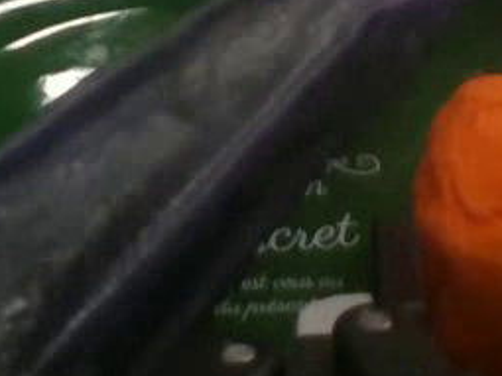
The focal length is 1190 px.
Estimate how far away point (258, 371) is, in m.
0.135
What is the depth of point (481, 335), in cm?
17.0
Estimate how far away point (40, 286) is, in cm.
17.6
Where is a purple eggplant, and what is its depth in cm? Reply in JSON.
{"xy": [97, 235], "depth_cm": 18.5}
